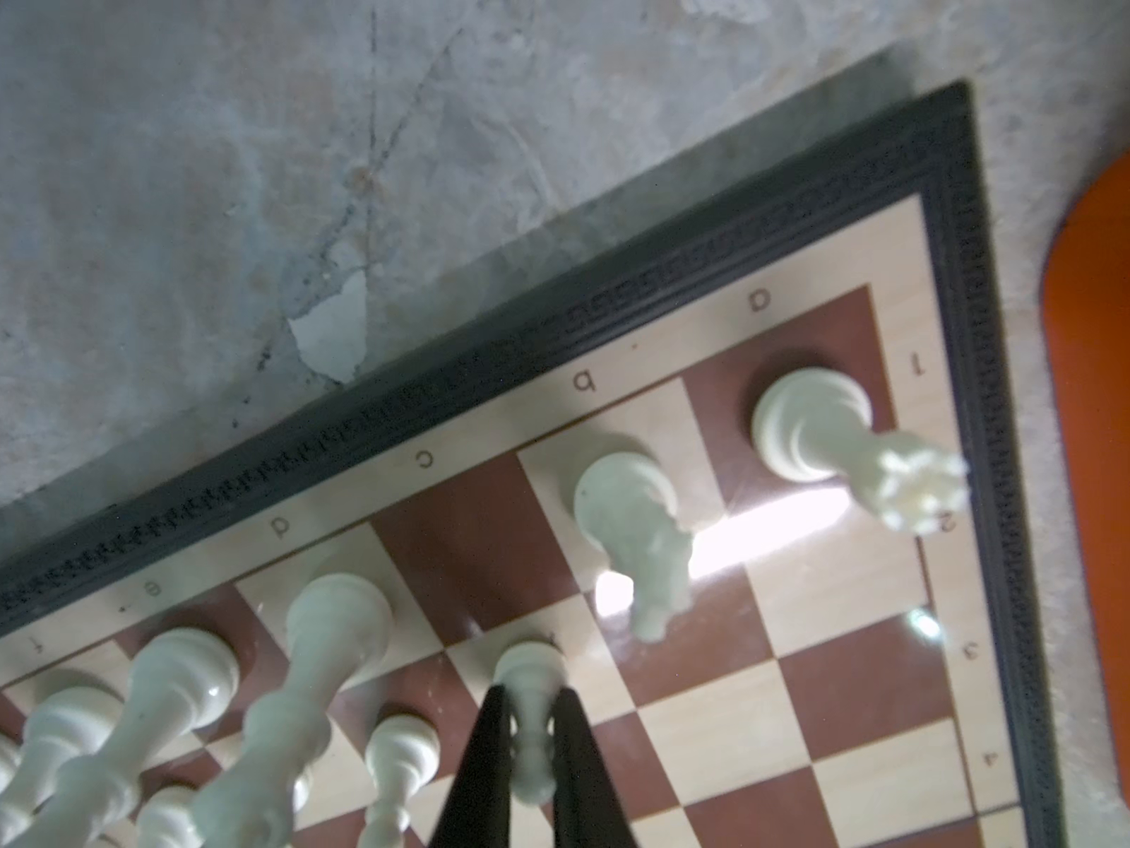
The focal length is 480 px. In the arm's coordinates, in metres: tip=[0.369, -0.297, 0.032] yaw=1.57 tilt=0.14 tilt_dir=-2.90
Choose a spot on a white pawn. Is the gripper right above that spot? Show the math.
White pawn: at (530, 665)
Going straight down, the gripper lands at: (522, 681)
Offset right in the image ≈ 0.002 m
Offset up in the image ≈ 0.007 m
Image right, in the arm's axes = (cos(yaw), sin(yaw)) = (cos(1.57), sin(1.57)) = (0.001, 1.000)
Image up, in the arm's axes = (-sin(yaw), cos(yaw)) = (-1.000, 0.001)
Move = offset right × image right + offset up × image up = 0.002 × (0.001, 1.000) + 0.007 × (-1.000, 0.001) = (-0.007, 0.002) m
Goal = tip + move = (0.369, -0.297) + (-0.007, 0.002) = (0.362, -0.295) m
Length of the move = √((-0.007)² + 0.002²) = 0.007 m
Lined up (within 0.02 m)? 0.007 < 0.02, so yes
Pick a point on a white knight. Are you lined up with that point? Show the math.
White knight: at (634, 506)
Going straight down, the gripper lands at: (522, 681)
Offset right in the image ≈ 0.018 m
Offset up in the image ≈ 0.047 m
Image right, in the arm's axes = (cos(yaw), sin(yaw)) = (cos(1.57), sin(1.57)) = (0.001, 1.000)
Image up, in the arm's axes = (-sin(yaw), cos(yaw)) = (-1.000, 0.001)
Move = offset right × image right + offset up × image up = 0.018 × (0.001, 1.000) + 0.047 × (-1.000, 0.001) = (-0.047, 0.018) m
Goal = tip + move = (0.369, -0.297) + (-0.047, 0.018) = (0.322, -0.279) m
Length of the move = √((-0.047)² + 0.018²) = 0.050 m
Lined up (within 0.02 m)? 0.050 ≥ 0.02, so no
